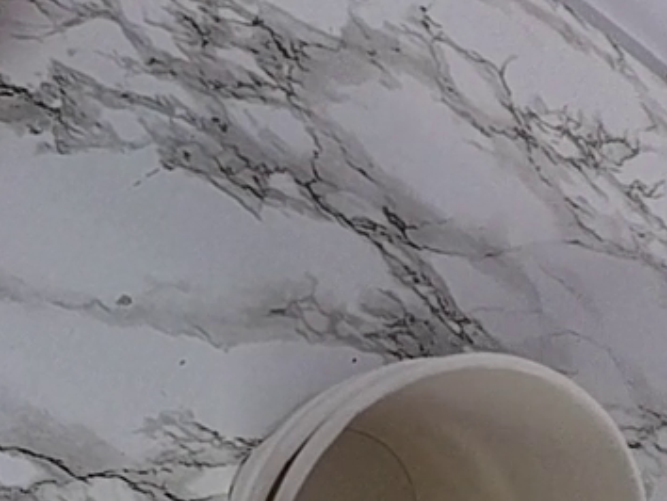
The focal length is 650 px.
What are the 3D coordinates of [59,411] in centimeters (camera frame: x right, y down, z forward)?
(-10.4, 6.2, 22.8)

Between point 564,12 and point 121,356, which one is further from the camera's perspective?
point 564,12

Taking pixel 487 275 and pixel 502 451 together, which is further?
pixel 487 275

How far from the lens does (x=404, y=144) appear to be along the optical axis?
0.30m

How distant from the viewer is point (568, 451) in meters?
0.15

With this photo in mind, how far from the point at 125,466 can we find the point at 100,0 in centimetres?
21.2

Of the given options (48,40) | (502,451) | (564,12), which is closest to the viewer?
(502,451)

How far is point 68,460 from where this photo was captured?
8.80 inches

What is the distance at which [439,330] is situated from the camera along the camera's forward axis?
11.11 inches

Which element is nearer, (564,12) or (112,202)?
(112,202)

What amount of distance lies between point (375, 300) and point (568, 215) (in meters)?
0.12

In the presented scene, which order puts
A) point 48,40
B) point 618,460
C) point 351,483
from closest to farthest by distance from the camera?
point 618,460, point 351,483, point 48,40

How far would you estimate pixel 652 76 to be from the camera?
37.4 cm

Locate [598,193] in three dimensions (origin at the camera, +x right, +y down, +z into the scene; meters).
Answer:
(0.143, -0.032, 0.331)

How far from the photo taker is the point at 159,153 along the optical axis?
0.27 meters

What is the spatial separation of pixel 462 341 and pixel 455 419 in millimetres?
111

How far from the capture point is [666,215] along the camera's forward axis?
0.34 metres

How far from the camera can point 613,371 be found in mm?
304

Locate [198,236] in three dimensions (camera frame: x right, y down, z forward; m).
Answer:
(-0.055, -0.006, 0.263)

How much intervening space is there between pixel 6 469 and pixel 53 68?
0.574 feet

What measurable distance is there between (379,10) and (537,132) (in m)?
0.10

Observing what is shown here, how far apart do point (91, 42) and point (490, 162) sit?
19.8 centimetres

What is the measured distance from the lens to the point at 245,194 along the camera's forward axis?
274mm
